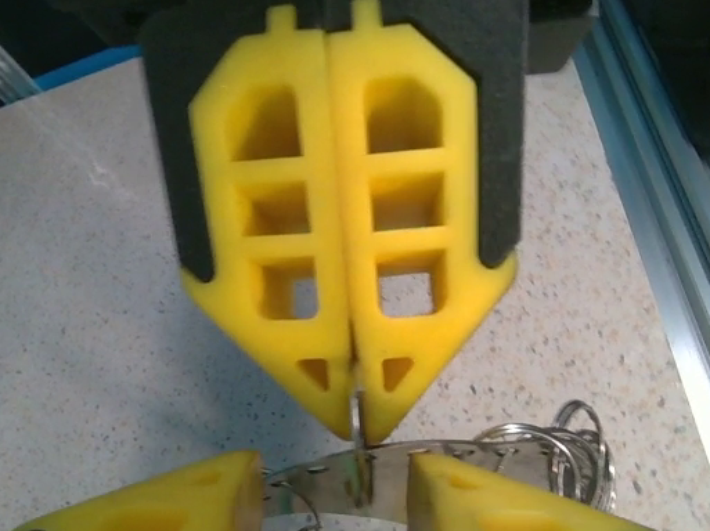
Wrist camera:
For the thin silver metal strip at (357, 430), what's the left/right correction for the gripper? 4 millimetres to the right.
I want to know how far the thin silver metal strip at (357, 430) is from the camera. Approx. 85 millimetres.
